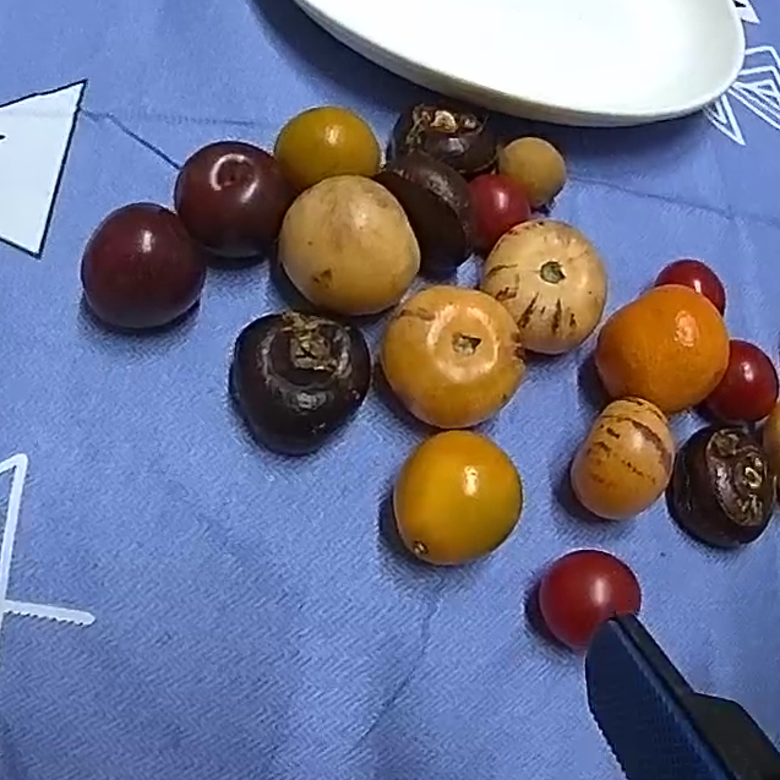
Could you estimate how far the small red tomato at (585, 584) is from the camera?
About 20.4 centimeters.

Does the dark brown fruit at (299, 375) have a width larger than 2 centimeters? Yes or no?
yes

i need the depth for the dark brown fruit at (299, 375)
The dark brown fruit at (299, 375) sits about 22.5 centimeters away.

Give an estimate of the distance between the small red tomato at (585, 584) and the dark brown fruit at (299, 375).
It comes to 10.6 centimeters.

